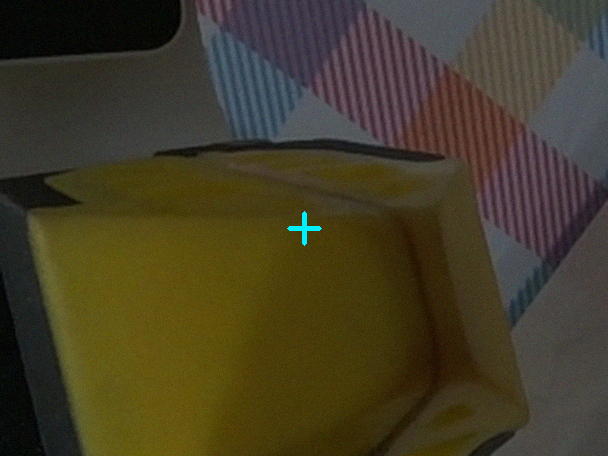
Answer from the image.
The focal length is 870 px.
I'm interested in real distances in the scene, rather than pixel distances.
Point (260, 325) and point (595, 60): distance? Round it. around 75 cm
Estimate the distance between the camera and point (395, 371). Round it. around 7 cm
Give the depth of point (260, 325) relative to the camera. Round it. around 7 cm
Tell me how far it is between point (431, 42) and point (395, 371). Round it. around 71 cm
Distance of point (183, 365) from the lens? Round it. around 8 cm
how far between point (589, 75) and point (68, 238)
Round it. around 75 cm
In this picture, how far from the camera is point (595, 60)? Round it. around 76 cm
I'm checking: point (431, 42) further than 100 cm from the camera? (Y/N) N
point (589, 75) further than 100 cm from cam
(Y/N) N
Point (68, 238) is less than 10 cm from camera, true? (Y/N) Y
